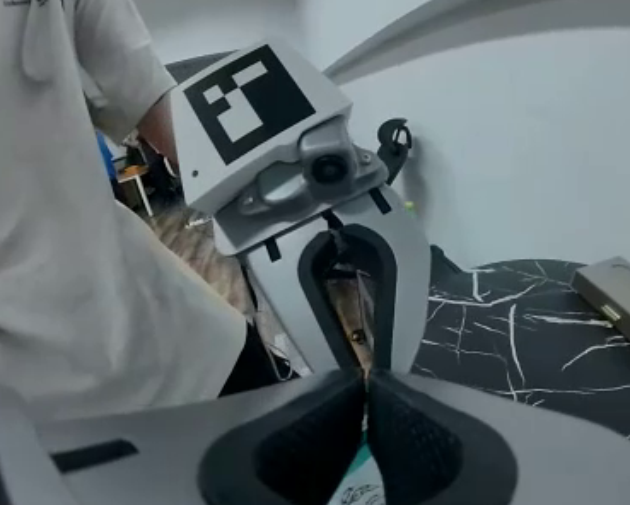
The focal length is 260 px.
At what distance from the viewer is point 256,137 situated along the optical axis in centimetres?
11.7

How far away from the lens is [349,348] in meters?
0.122

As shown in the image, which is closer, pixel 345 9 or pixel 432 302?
pixel 432 302

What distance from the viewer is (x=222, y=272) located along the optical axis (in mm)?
2351

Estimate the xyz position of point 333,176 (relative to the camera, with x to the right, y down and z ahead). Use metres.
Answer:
(0.009, -0.037, 0.124)

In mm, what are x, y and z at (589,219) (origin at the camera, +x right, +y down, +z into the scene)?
(728, -89, 450)

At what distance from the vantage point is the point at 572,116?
1.382ft

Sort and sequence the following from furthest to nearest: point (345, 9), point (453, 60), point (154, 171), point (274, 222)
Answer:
1. point (154, 171)
2. point (345, 9)
3. point (453, 60)
4. point (274, 222)

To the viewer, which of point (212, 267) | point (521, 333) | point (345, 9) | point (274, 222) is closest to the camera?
point (274, 222)

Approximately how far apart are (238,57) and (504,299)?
1.845 ft

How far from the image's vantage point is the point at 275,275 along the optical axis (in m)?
0.136

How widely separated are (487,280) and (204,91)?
23.19 inches

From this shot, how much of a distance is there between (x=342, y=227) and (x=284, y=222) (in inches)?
1.23

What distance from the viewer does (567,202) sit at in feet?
1.671

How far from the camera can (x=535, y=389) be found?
266mm

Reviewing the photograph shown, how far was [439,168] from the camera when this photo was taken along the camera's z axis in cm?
109.6

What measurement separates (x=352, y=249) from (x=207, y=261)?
2676 millimetres

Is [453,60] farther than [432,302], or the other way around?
[453,60]

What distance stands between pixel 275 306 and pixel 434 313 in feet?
1.349

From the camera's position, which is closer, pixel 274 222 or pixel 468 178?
pixel 274 222

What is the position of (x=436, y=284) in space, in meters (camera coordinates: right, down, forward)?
(0.261, 0.071, 0.516)

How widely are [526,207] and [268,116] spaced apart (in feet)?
2.977

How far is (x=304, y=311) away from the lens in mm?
128
